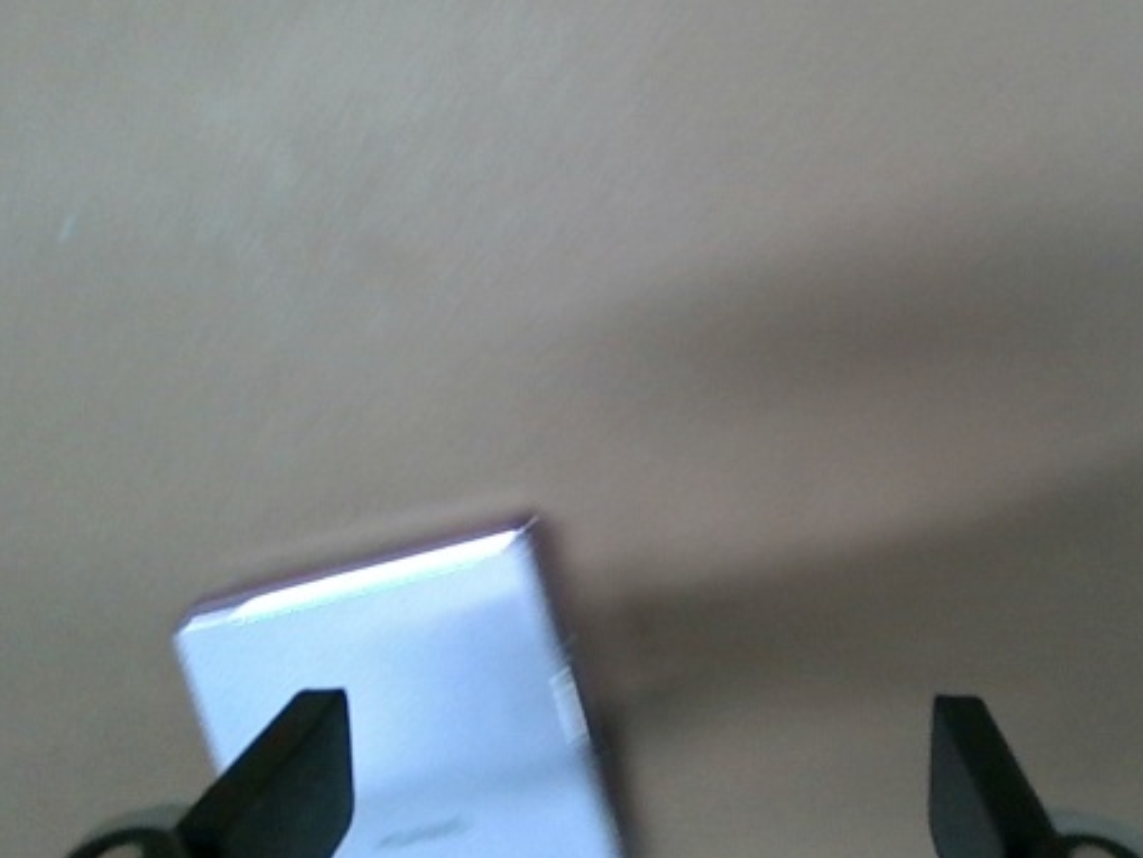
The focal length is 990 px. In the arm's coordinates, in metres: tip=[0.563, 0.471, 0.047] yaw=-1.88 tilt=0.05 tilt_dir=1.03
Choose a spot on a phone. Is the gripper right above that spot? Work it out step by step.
Phone: pixel (480, 841)
Where the gripper would land: (674, 609)
Error right in the image ≈ -0.041 m
Error up in the image ≈ -0.047 m
Image right, in the arm's axes = (cos(yaw), sin(yaw)) = (cos(-1.88), sin(-1.88)) = (-0.304, -0.953)
Image up, in the arm's axes = (-sin(yaw), cos(yaw)) = (0.953, -0.304)
Move = error right × image right + error up × image up = -0.041 × (-0.304, -0.953) + (-0.047) × (0.953, -0.304) = (-0.032, 0.053) m
Goal = tip + move = (0.563, 0.471) + (-0.032, 0.053) = (0.531, 0.524) m
Length of the move = √((-0.032)² + 0.053²) = 0.062 m
Lined up (within 0.02 m)? 0.062 ≥ 0.02, so no
